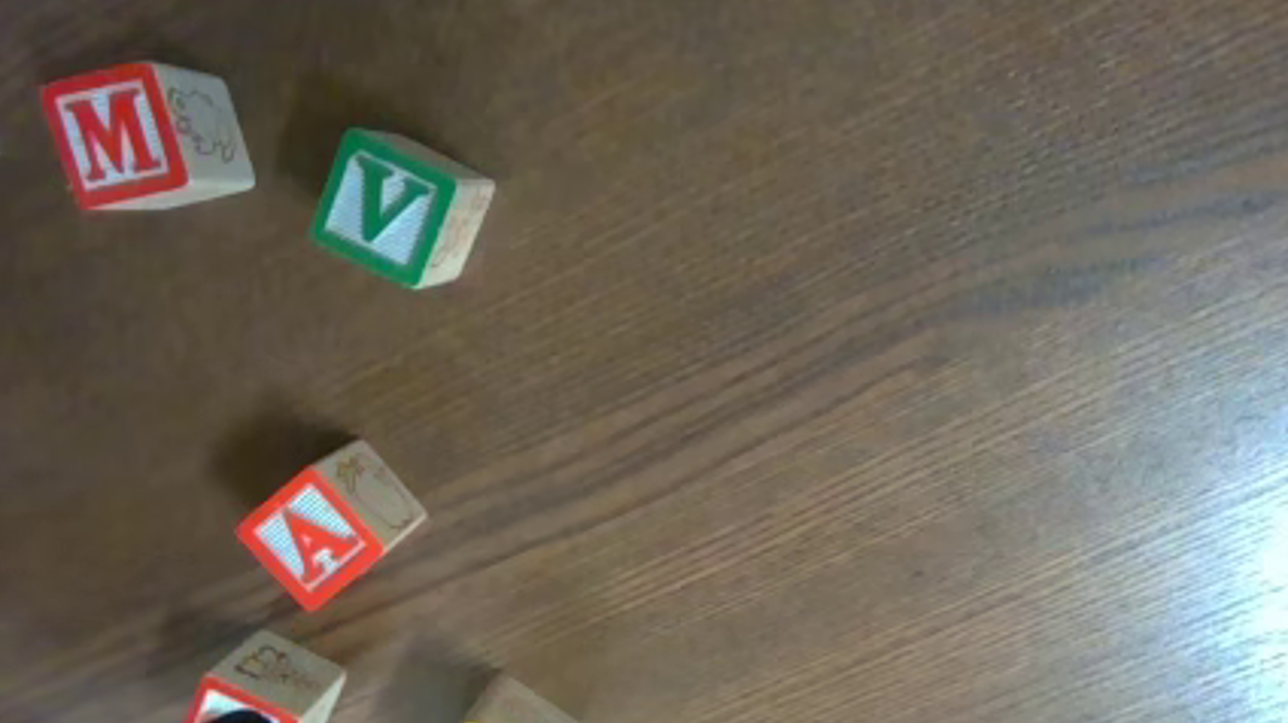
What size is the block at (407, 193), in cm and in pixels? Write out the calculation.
Actual span ≈ 3.3 cm
Edges: (374, 272), (426, 149)
Apparent span = sqrt((426 - 374)^2 + (272 - 149)^2) = 134 px
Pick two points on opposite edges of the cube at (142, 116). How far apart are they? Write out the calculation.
Actual span ≈ 3.4 cm
Edges: (129, 63), (165, 208)
Apparent span = sqrt((165 - 129)^2 + (208 - 63)^2) = 149 px
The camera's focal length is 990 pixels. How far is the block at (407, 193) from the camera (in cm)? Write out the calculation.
Distance = focal length * actual span / apparent span = 990 * 3.3 / 134 = 24.4 cm
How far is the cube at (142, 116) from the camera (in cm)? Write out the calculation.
Distance = focal length * actual span / apparent span = 990 * 3.4 / 149 = 22.6 cm
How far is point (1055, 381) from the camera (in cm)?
27.4
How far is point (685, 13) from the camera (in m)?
0.256
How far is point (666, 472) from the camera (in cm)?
28.4
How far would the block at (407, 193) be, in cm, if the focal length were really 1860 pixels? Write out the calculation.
Distance = focal length * actual span / apparent span = 1860 * 3.3 / 134 = 45.8 cm
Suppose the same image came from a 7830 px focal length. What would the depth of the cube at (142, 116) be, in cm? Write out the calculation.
Distance = focal length * actual span / apparent span = 7830 * 3.4 / 149 = 178.7 cm
